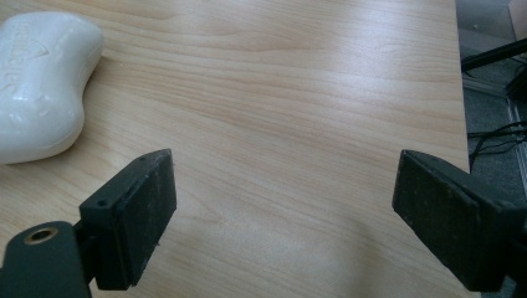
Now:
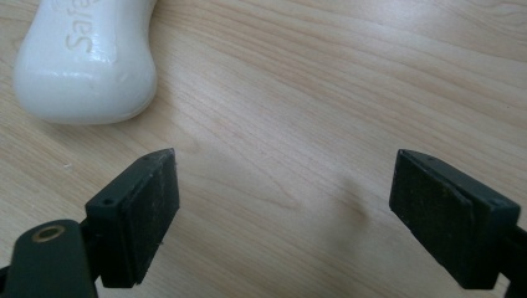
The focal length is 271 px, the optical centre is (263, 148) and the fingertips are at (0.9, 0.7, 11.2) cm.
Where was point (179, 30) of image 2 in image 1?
[115, 87]
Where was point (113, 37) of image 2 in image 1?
[39, 82]
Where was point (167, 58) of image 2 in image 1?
[101, 108]
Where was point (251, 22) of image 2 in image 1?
[179, 76]
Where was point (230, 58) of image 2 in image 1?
[159, 103]
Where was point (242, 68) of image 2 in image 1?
[170, 109]
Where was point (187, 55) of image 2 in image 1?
[119, 104]
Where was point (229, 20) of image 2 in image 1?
[159, 76]
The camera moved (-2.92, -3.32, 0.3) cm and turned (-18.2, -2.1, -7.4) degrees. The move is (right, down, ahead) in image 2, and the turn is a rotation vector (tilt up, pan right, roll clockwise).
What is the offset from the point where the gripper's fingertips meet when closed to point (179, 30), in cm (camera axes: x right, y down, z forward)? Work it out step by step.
Same point in image 1: (115, 87)
Lens distortion: small
Without the rotation = (115, 87) rotated by (18.2, 2.1, 7.4) degrees = (123, -33)
Disparity in y = -33 - 30 = -63 px
Pixels from centre = -33 - 148 = -181 px
Depth = (focal length * move down - pixels from centre * move ahead) / disparity = (271 * (-3.32) - (-181) * 0.3) / (-63) = (-899.72 - (-54.3)) / (-63) = -845.42 / (-63) = 13.4 cm
Right of the camera = (x - centre x) * depth / focal length = (179 - 263) * 13.4 / 271 = -4.2 cm
Down from the camera = (y - centre y) * depth / focal length = (30 - 148) * 13.4 / 271 = -5.8 cm
Offset = (right, down, depth) - fingertips = (-4.2, -5.8, 13.4) - (0.9, 0.7, 11.2) = (-5.1, -6.5, 2.2) cm
Between the fingers? no
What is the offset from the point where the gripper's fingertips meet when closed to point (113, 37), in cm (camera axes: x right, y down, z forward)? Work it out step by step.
Same point in image 1: (39, 82)
Lens distortion: small
Without the rotation = (39, 82) rotated by (18.2, 2.1, 7.4) degrees = (39, -50)
Disparity in y = -50 - 37 = -87 px
Pixels from centre = -50 - 148 = -198 px
Depth = (focal length * move down - pixels from centre * move ahead) / disparity = (271 * (-3.32) - (-198) * 0.3) / (-87) = (-899.72 - (-59.4)) / (-87) = -840.32 / (-87) = 9.7 cm
Right of the camera = (x - centre x) * depth / focal length = (113 - 263) * 9.7 / 271 = -5.4 cm
Down from the camera = (y - centre y) * depth / focal length = (37 - 148) * 9.7 / 271 = -4.0 cm
Offset = (right, down, depth) - fingertips = (-5.4, -4.0, 9.7) - (0.9, 0.7, 11.2) = (-6.3, -4.7, -1.5) cm
Between the fingers? no
